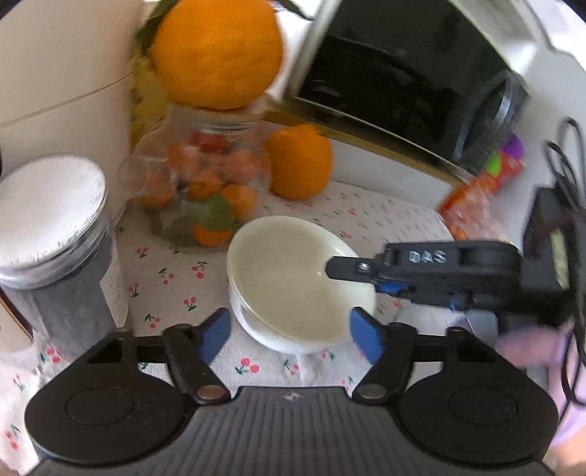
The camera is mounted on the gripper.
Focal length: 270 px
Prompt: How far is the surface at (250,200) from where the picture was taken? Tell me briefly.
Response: Maybe 0.262 m.

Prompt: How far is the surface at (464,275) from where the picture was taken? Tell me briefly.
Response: Maybe 0.115 m.

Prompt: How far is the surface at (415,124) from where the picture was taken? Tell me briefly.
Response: Maybe 0.352 m.

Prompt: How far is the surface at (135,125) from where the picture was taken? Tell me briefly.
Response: Maybe 0.248 m.

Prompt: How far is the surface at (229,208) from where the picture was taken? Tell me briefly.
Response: Maybe 0.226 m.

